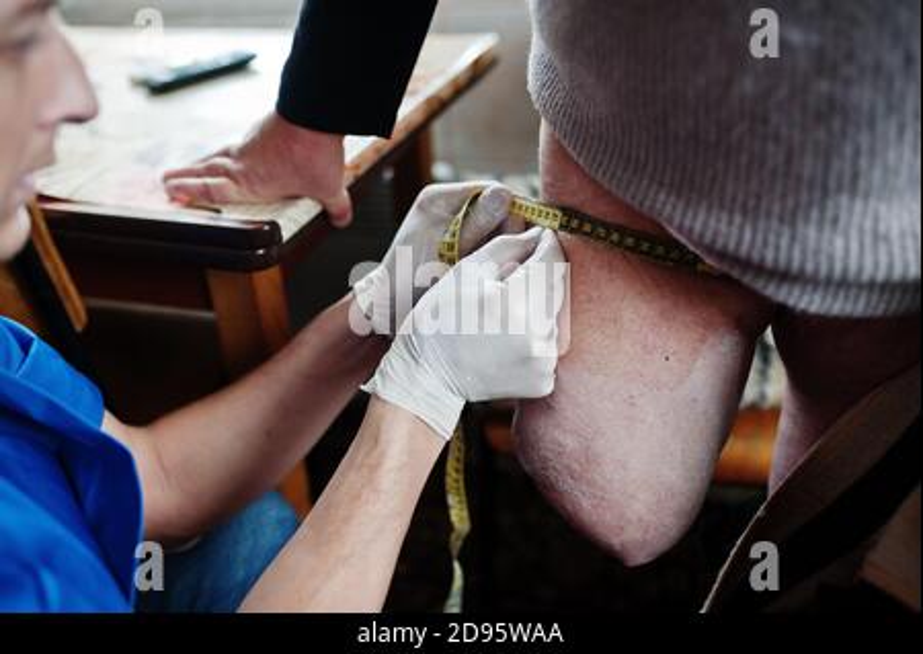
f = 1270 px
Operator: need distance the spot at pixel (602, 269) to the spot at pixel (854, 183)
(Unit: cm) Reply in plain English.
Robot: The distance from the spot at pixel (602, 269) to the spot at pixel (854, 183) is 21.2 cm.
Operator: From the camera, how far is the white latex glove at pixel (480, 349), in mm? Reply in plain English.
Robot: The white latex glove at pixel (480, 349) has a depth from the camera of 927 mm.
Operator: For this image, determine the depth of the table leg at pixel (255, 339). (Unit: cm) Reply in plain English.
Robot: From the lens, the table leg at pixel (255, 339) is about 113.0 cm away.
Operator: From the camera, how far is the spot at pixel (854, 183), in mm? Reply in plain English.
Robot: The camera sees the spot at pixel (854, 183) at a depth of 760 mm.
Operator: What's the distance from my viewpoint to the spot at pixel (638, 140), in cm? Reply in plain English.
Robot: The distance from the camera to the spot at pixel (638, 140) is 82.6 cm.
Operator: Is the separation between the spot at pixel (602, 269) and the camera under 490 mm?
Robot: No.
